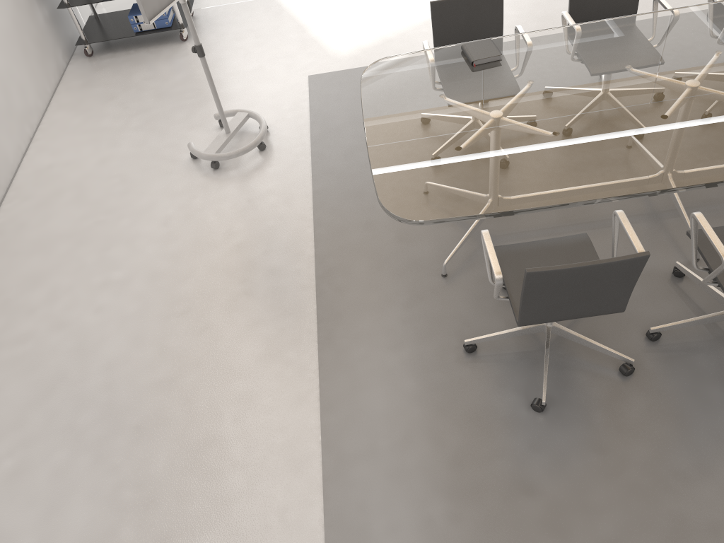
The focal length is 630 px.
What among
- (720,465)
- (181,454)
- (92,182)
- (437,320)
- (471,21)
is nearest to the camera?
(720,465)

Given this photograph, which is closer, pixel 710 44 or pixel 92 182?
pixel 710 44

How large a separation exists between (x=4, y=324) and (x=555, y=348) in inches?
114

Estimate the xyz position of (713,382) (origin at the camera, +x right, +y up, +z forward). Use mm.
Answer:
(1482, -466, 2641)

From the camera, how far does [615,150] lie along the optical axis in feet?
8.60

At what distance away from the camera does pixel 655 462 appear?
2445 mm

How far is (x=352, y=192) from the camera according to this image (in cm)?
377

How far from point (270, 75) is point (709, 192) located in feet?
10.4

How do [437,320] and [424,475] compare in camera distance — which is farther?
[437,320]

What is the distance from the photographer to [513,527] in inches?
92.5

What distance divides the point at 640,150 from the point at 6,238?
3.63 m

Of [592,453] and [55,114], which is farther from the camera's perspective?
[55,114]

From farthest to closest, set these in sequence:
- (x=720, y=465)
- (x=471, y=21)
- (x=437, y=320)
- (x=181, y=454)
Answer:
1. (x=471, y=21)
2. (x=437, y=320)
3. (x=181, y=454)
4. (x=720, y=465)

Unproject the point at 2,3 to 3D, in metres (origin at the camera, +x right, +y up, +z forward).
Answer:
(-2.61, 1.94, 4.55)

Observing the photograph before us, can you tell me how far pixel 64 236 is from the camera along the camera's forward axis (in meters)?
3.86

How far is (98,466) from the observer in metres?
2.76

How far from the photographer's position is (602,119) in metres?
2.78

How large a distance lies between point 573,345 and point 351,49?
3.14 m

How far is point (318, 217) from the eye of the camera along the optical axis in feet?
12.0

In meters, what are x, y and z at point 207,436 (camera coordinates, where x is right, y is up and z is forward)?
(-0.69, -0.73, 2.79)

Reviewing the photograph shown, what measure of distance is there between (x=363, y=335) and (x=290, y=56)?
2875 mm

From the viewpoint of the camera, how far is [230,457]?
270cm

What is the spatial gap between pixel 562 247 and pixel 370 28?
320cm
